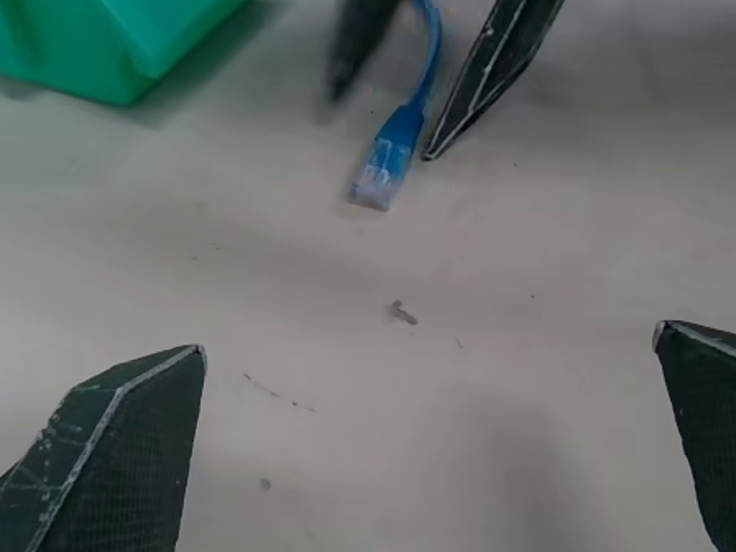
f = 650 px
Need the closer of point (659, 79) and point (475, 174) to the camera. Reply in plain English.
Point (475, 174), by the look of it.
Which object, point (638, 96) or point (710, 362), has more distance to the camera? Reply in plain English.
Point (638, 96) lies farther out.
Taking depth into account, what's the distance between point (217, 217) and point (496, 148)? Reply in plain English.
It's about 8.4 centimeters.
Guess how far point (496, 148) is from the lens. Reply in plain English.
About 19.5 centimeters from the camera.
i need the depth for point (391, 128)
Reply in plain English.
I'd say 19.2 centimeters.
